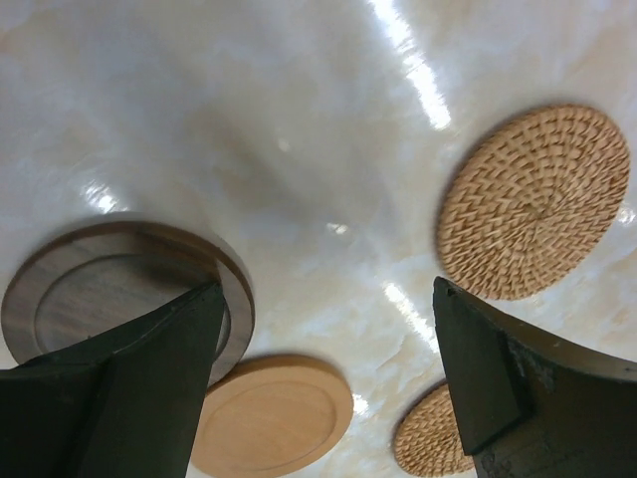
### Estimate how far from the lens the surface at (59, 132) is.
approximately 0.118m

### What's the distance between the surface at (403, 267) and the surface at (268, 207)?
approximately 0.071m

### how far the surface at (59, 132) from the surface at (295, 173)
approximately 0.076m

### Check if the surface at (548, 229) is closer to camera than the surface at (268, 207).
no

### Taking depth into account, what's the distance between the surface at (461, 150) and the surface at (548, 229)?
approximately 0.068m

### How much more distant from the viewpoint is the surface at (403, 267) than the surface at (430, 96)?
approximately 0.037m

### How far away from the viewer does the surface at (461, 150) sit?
approximately 0.159m

